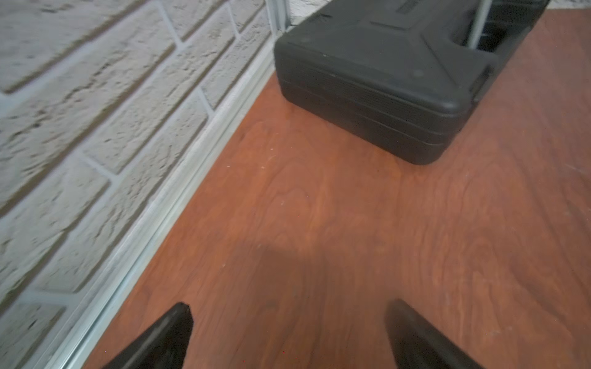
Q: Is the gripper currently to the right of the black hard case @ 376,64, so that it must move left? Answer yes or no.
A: no
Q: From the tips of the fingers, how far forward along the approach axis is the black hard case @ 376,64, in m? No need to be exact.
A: around 0.13 meters
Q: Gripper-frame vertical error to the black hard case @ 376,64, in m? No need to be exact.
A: up 0.10 meters
